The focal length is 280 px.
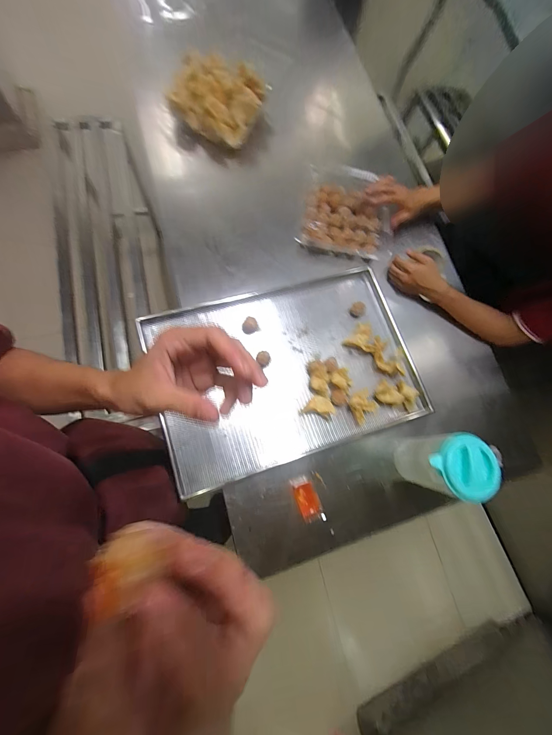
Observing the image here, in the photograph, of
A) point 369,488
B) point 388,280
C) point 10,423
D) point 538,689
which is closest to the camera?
point 10,423

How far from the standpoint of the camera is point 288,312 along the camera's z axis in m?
0.729

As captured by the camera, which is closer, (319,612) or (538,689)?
(538,689)

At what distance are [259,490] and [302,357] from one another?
0.328 m

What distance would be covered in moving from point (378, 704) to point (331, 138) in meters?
2.587

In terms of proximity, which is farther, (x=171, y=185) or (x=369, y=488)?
(x=171, y=185)

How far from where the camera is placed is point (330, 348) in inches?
28.34

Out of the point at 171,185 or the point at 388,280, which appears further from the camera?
the point at 171,185

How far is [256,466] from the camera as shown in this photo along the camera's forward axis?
24.52 inches

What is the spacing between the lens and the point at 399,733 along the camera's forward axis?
1.293 meters

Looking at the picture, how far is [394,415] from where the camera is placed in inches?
27.00

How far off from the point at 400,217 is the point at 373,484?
2.369ft

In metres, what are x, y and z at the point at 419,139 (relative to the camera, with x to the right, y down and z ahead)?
(0.850, -1.340, 1.668)

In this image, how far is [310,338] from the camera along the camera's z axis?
2.393ft

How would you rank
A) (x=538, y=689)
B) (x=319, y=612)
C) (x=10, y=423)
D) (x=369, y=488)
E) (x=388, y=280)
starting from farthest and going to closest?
(x=319, y=612) > (x=538, y=689) > (x=388, y=280) > (x=369, y=488) > (x=10, y=423)

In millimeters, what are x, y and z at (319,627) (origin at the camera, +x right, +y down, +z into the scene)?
(279, 1651, 1795)

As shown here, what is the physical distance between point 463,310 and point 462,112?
1549 mm

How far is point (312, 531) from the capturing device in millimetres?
640

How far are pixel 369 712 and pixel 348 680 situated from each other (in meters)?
0.173

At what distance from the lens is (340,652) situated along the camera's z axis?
1668 mm

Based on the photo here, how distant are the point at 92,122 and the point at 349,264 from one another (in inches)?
49.66

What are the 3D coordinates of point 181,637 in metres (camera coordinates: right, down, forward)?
(-0.035, 0.101, 0.106)

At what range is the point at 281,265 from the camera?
2.575 feet
